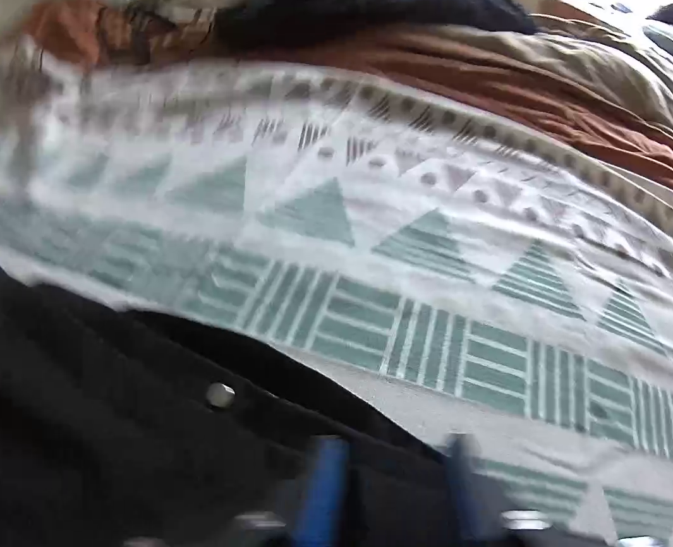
How far does the camera sit from the garment at (71, 482)?
A: 6.0cm B: 3.0cm C: 12.0cm
Answer:
C
How far is pixel (218, 67) from me, looking through this camera?
A: 45.4cm B: 29.6cm
Answer:
A
I'd like to know the distance between the garment at (71, 482) and pixel (670, 102).
A: 94.6cm B: 45.7cm
Answer:
A
distance from pixel (668, 213) to pixel (177, 289)?
A: 102.7cm B: 48.0cm C: 10.5cm D: 22.5cm
Answer:
B
Along the viewing direction, how far away is pixel (177, 289)?
A: 15.1cm B: 22.1cm
Answer:
B
I need to know: is pixel (670, 102) over 20cm from the camera?
A: Yes B: No
Answer:
A
